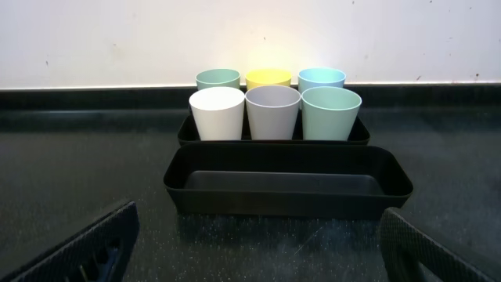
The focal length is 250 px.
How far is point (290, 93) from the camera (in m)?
0.354
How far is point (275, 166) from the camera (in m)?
0.341
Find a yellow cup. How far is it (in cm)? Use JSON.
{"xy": [264, 77], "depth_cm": 41.7}
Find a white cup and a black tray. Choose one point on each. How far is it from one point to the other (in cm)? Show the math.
White cup: at (216, 102), depth ≈ 36.4 cm
Black tray: at (267, 179), depth ≈ 33.5 cm
Gap across the image ≈ 12.8 cm
Depth gap = 36.4 − 33.5 = 2.9 cm
Straight-line distance = √(gap across the image² + depth gap²) = √(12.8² + 2.9²) = 13.1 cm
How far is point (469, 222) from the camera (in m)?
0.267
